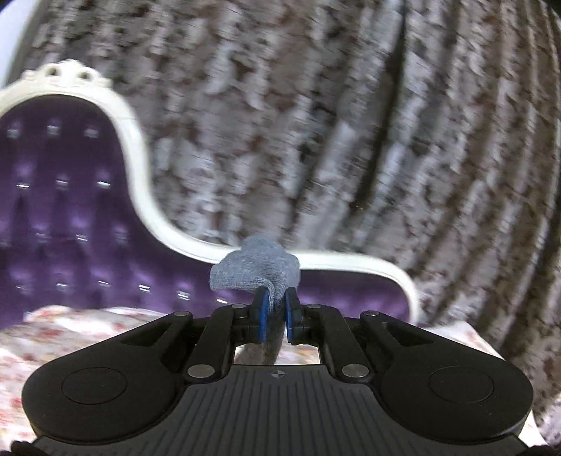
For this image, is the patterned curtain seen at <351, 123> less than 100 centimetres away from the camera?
Yes
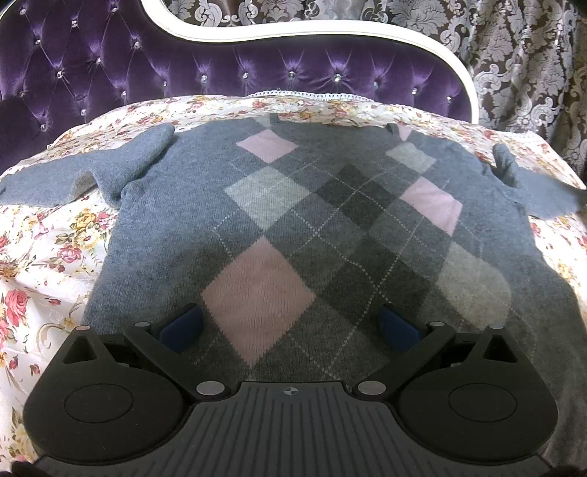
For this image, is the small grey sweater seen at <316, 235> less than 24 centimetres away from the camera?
Yes
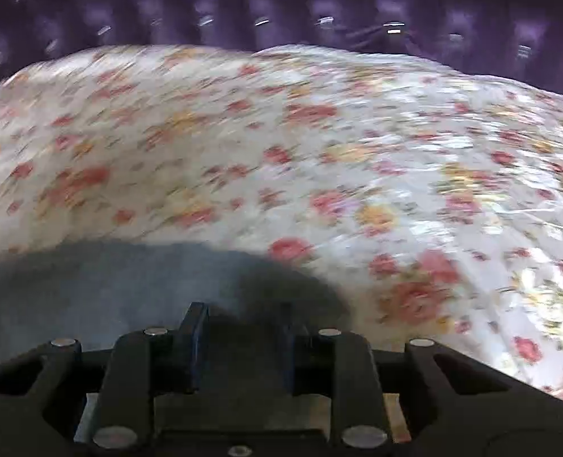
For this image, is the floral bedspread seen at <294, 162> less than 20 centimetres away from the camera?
No
